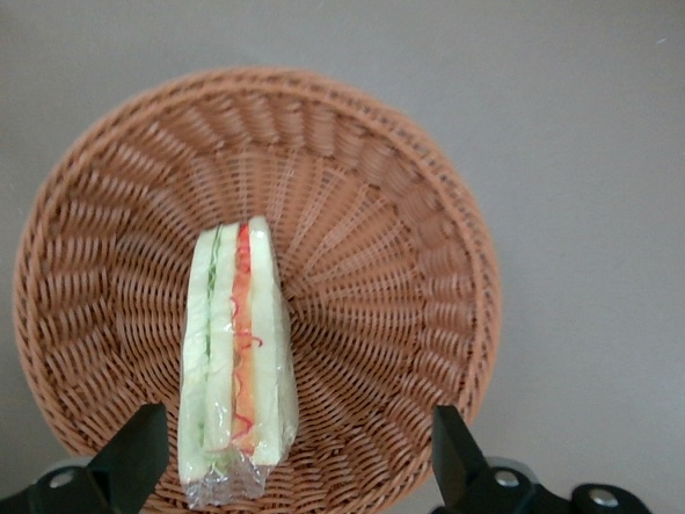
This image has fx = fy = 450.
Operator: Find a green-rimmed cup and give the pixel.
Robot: Green-rimmed cup not found.
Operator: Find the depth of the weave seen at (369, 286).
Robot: 12.1 inches.
